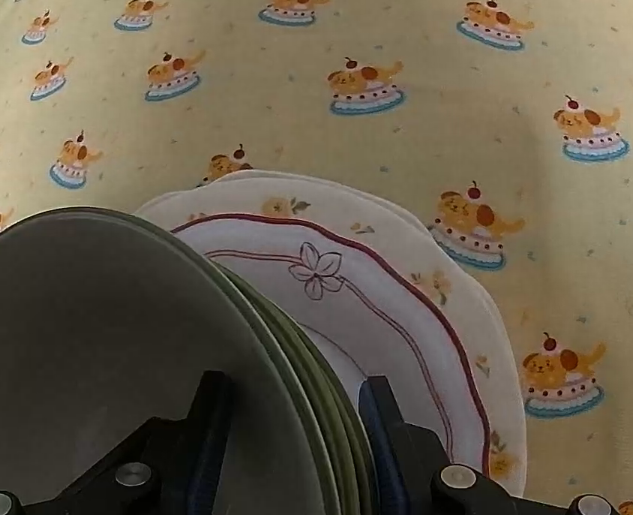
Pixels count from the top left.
Between the spot at pixel [161, 470] and the spot at pixel [321, 28], the one closer to the camera is the spot at pixel [161, 470].
Of the spot at pixel [371, 314] and the spot at pixel [225, 284], the more remote from the camera is the spot at pixel [371, 314].
Subtracting the depth of the spot at pixel [462, 295] from that of the spot at pixel [316, 16] gives 8.7 centimeters.
From the lens, the spot at pixel [108, 257] is about 9.8 centimeters away.
